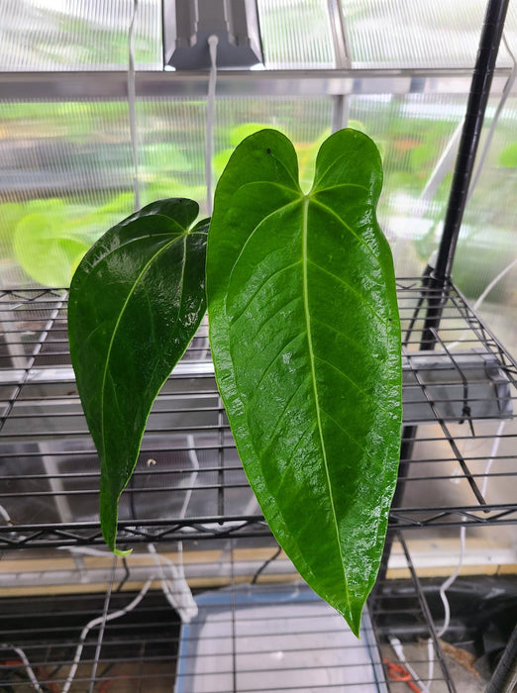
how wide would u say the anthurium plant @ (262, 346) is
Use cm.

roughly 22.7 centimeters

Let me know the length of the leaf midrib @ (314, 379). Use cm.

roughly 28.8 centimeters

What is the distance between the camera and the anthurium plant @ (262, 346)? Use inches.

roughly 21.6 inches

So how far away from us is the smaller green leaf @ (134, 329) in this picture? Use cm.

roughly 61.1 centimeters

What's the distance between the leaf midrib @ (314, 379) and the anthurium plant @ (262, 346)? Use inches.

roughly 1.6 inches

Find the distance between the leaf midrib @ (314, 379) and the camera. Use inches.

roughly 21.4 inches

